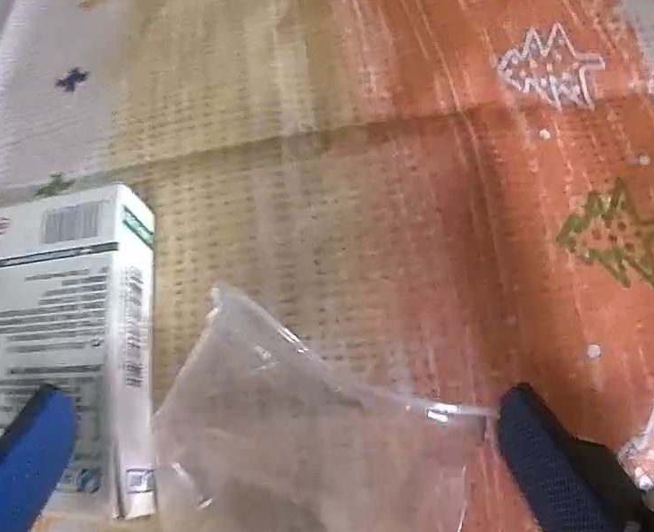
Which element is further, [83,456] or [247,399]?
[247,399]

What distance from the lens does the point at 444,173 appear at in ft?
0.56

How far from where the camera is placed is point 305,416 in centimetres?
14.8

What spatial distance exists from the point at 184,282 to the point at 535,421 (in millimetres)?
114

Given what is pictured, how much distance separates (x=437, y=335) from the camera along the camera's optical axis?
0.15 m

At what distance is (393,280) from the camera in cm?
16.0

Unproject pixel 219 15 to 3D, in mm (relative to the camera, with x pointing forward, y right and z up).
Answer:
(215, -45, 107)

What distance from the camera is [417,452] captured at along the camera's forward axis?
141mm

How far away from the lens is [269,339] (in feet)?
0.52

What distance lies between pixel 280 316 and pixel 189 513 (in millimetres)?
64

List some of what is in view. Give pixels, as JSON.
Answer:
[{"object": "crumpled clear plastic cup", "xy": [316, 464]}]

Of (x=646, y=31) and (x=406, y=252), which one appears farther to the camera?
(x=646, y=31)

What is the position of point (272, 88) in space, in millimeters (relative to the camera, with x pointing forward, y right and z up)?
(194, -20, 65)

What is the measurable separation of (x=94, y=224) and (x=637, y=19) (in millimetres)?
222

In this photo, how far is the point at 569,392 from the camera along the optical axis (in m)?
0.14

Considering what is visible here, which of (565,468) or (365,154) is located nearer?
(565,468)

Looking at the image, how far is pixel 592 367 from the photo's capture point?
0.14 m

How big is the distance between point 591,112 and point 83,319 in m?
0.18
